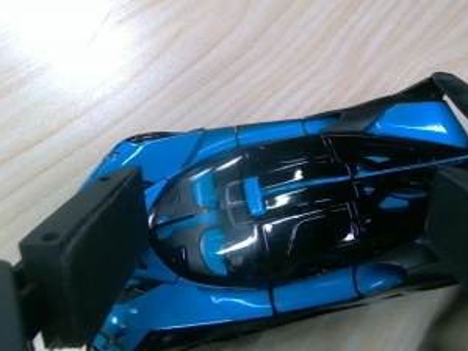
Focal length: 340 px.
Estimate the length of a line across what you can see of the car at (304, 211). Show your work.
Physical size ≈ 6.3 cm
Opposite edges: (286, 120), (325, 312)
Size in pixels = √((325 − 286)² + (312 − 120)²) = 196 px
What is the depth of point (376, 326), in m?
0.110
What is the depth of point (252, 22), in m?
0.182
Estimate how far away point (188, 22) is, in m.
0.179
